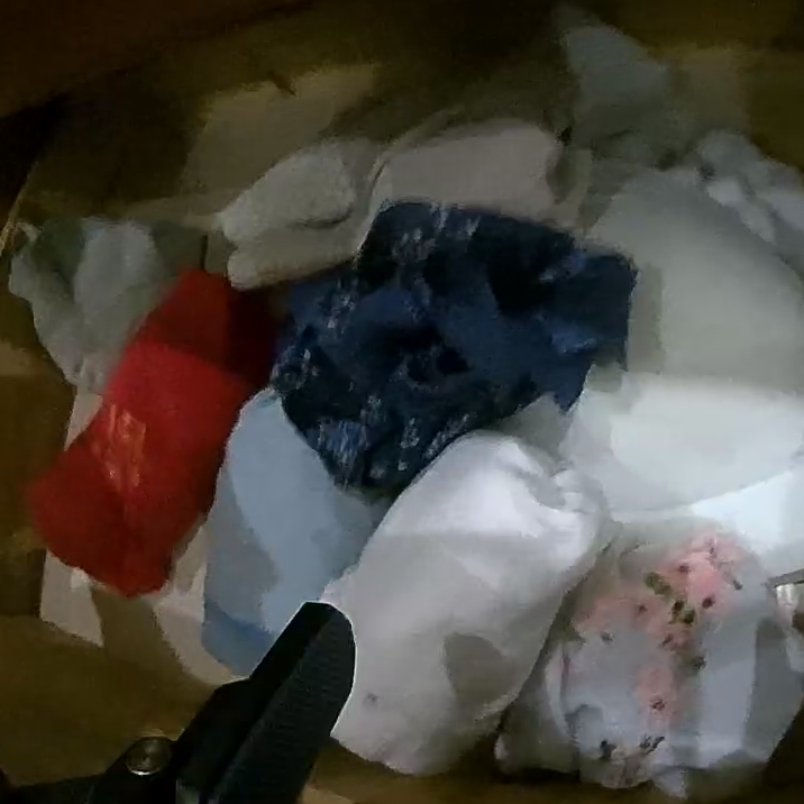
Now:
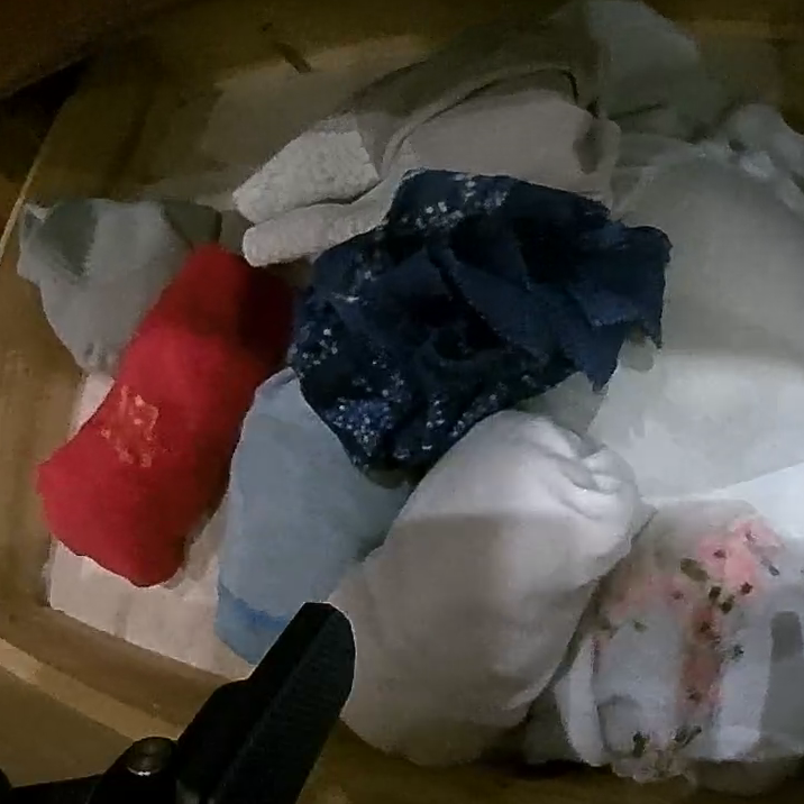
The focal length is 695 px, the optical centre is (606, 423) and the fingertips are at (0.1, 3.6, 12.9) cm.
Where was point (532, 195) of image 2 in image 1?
[501, 228]
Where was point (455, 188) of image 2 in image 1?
[428, 219]
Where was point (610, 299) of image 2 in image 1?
[575, 327]
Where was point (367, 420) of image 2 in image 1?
[346, 439]
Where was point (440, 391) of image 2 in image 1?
[415, 412]
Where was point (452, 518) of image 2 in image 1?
[426, 535]
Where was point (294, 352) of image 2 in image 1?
[277, 373]
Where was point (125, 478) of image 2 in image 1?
[114, 492]
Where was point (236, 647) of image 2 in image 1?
[221, 657]
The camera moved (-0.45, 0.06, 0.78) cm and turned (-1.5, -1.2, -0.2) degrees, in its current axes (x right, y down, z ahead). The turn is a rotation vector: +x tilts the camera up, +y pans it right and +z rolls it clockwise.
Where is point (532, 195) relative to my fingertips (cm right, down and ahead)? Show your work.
Match in image 1: (501, 228)
Lens distortion: small
Corrected for the turn = (501, 228) rotated by (1.5, 1.2, 0.2) degrees = (516, 208)
Parallax in x = 516 - 532 = -16 px
Pixels from centre = 516 - 606 = -90 px
Depth = (focal length · move right - pixels from centre · move ahead) / parallax = (695 · (-0.45) - (-90) · 0.78) / (-16) = (-312.75 - (-70.2)) / (-16) = -242.55 / (-16) = 15.2 cm
Right of the camera ≈ -1.7 cm
Down from the camera ≈ -5.2 cm
Offset = (right, down, depth) - fingertips = (-1.7, -5.2, 15.2) - (0.1, 3.6, 12.9) = (-1.8, -8.8, 2.3) cm
Between the fingers? no
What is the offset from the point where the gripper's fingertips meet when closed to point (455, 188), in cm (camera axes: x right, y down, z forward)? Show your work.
Match in image 1: (428, 219)
Lens distortion: too large to triangulate
Depth ≈ 15.3 cm
Right of the camera ≈ -3.5 cm
Down from the camera ≈ -5.5 cm
Offset = (right, down, depth) - fingertips = (-3.5, -5.5, 15.3) - (0.1, 3.6, 12.9) = (-3.6, -9.1, 2.4) cm
Between the fingers? no
